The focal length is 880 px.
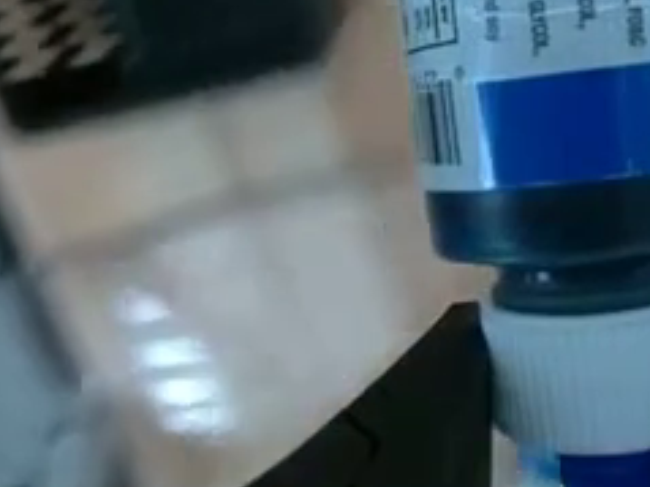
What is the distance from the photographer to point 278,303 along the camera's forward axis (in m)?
0.333

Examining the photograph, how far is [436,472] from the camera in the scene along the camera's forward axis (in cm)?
6.8

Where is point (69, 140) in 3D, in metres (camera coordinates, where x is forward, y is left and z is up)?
(0.349, 0.091, 0.038)

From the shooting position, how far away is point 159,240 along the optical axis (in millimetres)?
347

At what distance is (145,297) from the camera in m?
0.358

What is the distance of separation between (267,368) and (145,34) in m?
0.128

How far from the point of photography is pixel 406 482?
0.066 m

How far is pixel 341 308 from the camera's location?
1.058 feet

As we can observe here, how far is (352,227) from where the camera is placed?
31.0cm

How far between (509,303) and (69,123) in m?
0.225

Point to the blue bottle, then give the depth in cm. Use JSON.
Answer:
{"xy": [561, 25], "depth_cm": 8.1}

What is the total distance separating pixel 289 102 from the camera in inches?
11.97

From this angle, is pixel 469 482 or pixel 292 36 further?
pixel 292 36

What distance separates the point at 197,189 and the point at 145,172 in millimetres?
21

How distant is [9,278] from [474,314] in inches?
12.35

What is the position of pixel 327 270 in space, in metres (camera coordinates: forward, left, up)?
(0.320, -0.002, -0.009)

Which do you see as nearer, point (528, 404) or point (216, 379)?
point (528, 404)

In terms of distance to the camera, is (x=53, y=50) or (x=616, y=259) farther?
(x=53, y=50)
